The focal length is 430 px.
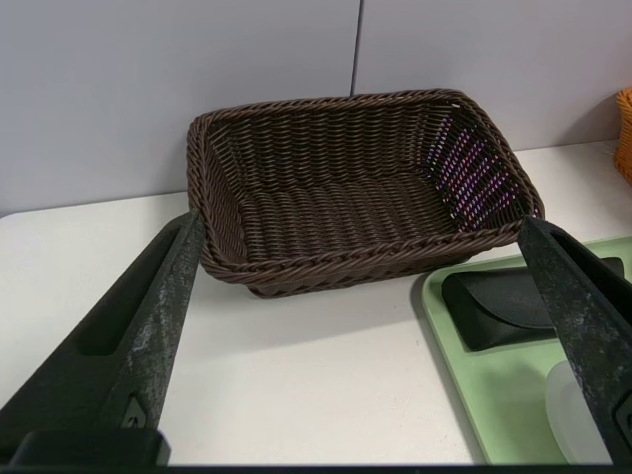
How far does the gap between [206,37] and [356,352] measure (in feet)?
1.002

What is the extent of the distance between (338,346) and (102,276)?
0.244 meters

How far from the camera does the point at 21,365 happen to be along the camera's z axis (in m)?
0.369

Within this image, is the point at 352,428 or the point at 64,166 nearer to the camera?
the point at 352,428

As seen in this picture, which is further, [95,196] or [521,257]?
[95,196]

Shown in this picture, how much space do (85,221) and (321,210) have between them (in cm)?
25.8

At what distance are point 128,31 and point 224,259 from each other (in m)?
0.207

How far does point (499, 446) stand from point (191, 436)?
9.63 inches

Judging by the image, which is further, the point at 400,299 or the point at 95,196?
the point at 95,196

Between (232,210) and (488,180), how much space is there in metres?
0.259

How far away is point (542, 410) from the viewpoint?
0.349 m

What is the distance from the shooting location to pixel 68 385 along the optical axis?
0.068 metres

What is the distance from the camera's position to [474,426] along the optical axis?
0.335 metres

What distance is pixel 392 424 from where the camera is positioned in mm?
343

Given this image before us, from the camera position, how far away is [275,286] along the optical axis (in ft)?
1.283

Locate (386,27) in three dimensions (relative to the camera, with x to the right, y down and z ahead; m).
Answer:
(0.066, -0.194, 0.391)

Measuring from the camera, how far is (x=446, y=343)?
382mm

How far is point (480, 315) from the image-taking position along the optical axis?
1.231ft

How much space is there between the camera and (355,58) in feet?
1.344

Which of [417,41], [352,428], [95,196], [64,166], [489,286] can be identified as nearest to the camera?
[352,428]

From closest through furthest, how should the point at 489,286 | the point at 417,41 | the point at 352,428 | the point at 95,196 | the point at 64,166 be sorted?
the point at 352,428 < the point at 489,286 < the point at 417,41 < the point at 64,166 < the point at 95,196

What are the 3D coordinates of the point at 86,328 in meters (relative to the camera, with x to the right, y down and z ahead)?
(-0.042, 0.017, 0.078)

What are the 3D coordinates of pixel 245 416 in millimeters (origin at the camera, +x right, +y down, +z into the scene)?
(-57, 146, 346)
